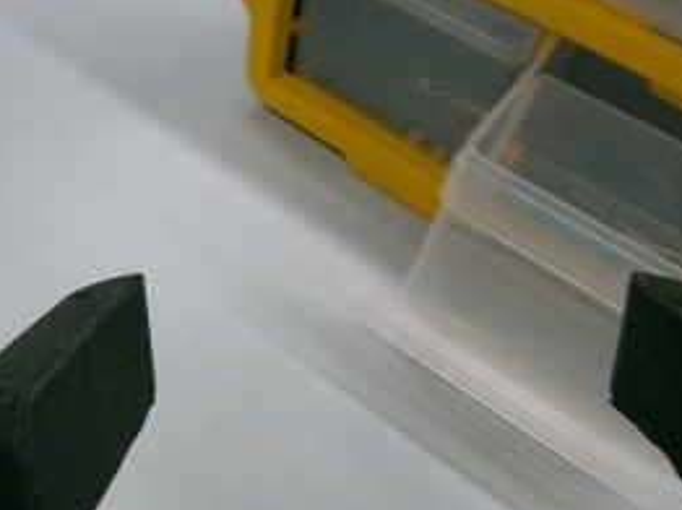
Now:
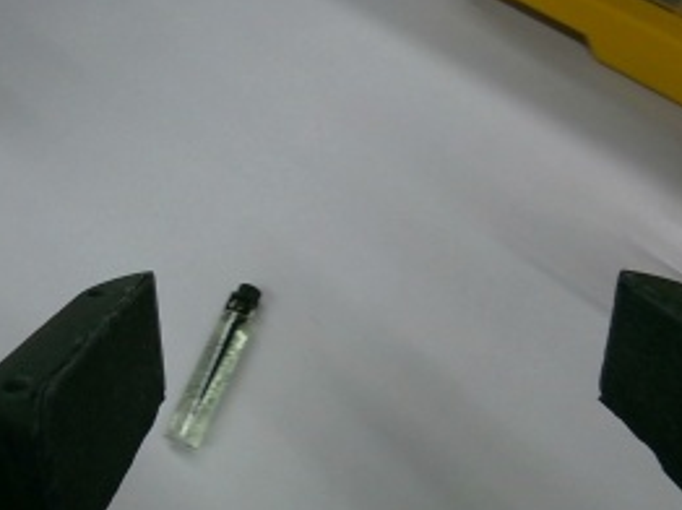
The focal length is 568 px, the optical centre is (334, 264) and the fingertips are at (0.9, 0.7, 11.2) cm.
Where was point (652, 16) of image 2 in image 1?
[387, 143]
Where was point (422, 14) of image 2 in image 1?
[211, 126]
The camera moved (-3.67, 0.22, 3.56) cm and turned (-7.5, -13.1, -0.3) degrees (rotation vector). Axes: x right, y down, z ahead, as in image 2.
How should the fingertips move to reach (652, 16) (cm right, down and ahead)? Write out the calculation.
Same point in image 1: (387, 143)
Lens distortion: small
With the camera's turn undone = (387, 143) rotated by (7.5, 13.1, 0.3) degrees = (529, 54)
Parallax in x = 529 − 652 = -123 px
Pixels from centre = 529 − 334 = 195 px
Depth = (focal length × move right − pixels from centre × move ahead) ÷ parallax = (568 × (-3.67) − 195 × 3.56) ÷ (-123) = (-2084.56 − 694.2) ÷ (-123) = -2778.76 ÷ (-123) = 22.6 cm
Right of the camera = (x − centre x) × depth ÷ focal length = (652 − 334) × 22.6 ÷ 568 = 12.7 cm
Down from the camera = (y − centre y) × depth ÷ focal length = (16 − 264) × 22.6 ÷ 568 = -9.9 cm
From the fingertips = (right, down, depth) − fingertips = (12.7, -9.9, 22.6) − (0.9, 0.7, 11.2) = (11.8, -10.6, 11.4) cm
Is that point where the fingertips would close? no
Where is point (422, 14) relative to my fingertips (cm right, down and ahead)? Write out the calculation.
Same point in image 1: (211, 126)
Lens distortion: small
With the camera's turn undone = (211, 126) rotated by (7.5, 13.1, 0.3) degrees = (342, 48)
Parallax in x = 342 − 422 = -80 px
Pixels from centre = 342 − 334 = 8 px
Depth = (focal length × move right − pixels from centre × move ahead) ÷ parallax = (568 × (-3.67) − 8 × 3.56) ÷ (-80) = (-2084.56 − 28.48) ÷ (-80) = -2113.04 ÷ (-80) = 26.4 cm
Right of the camera = (x − centre x) × depth ÷ focal length = (422 − 334) × 26.4 ÷ 568 = 4.1 cm
Down from the camera = (y − centre y) × depth ÷ focal length = (14 − 264) × 26.4 ÷ 568 = -11.6 cm
From the fingertips = (right, down, depth) − fingertips = (4.1, -11.6, 26.4) − (0.9, 0.7, 11.2) = (3.2, -12.3, 15.2) cm
Is that point where the fingertips would close? no
